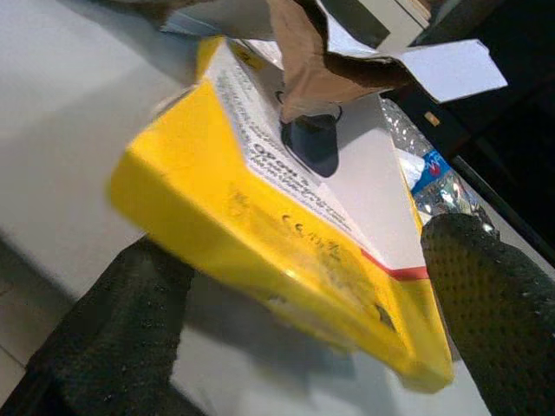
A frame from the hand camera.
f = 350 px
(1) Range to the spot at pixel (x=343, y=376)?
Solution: 4.7 inches
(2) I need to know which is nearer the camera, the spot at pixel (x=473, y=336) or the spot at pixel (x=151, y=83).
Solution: the spot at pixel (x=473, y=336)
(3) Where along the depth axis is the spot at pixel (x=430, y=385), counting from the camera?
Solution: 3.9 inches
